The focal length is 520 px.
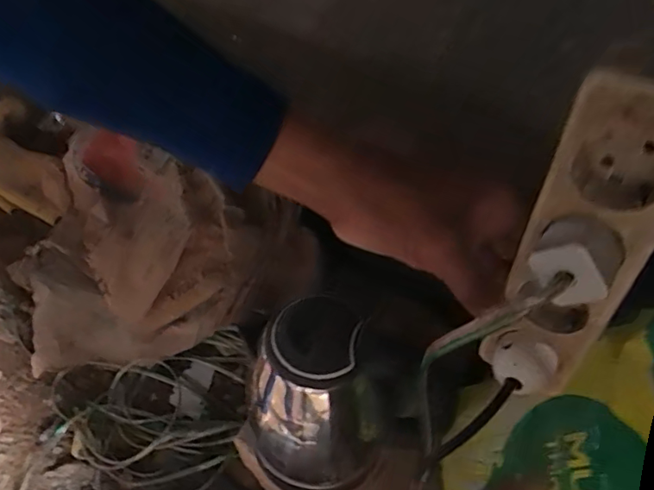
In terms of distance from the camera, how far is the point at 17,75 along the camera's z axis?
27.8cm

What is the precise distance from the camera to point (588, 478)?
47.2 cm

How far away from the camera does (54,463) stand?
3.009 feet

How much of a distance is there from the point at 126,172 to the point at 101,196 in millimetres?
85

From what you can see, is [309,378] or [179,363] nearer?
[309,378]

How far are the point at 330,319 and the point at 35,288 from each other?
89.4 centimetres

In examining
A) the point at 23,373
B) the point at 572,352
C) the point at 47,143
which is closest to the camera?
the point at 572,352

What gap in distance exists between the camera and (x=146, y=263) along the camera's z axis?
1025 millimetres

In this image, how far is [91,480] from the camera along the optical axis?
0.894m

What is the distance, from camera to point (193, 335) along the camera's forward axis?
97.7 centimetres

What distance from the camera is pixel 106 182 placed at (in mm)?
1099

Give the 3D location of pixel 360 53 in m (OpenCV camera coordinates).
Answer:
(0.059, -0.342, 0.935)

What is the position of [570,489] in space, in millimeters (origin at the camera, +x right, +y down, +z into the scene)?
(227, 228, 489)

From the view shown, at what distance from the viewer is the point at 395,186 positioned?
0.973ft

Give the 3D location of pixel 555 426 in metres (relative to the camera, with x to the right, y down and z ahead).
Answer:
(0.228, 0.182, 0.524)

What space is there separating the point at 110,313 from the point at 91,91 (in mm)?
837

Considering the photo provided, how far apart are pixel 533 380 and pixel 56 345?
3.301 ft

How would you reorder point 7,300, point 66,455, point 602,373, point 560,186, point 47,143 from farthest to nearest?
1. point 47,143
2. point 7,300
3. point 66,455
4. point 602,373
5. point 560,186

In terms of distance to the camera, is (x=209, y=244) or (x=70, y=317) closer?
(x=209, y=244)

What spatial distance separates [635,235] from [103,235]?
1.048 meters

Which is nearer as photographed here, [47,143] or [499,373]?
[499,373]

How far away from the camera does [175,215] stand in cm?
99.6

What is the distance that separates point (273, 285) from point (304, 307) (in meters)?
0.483
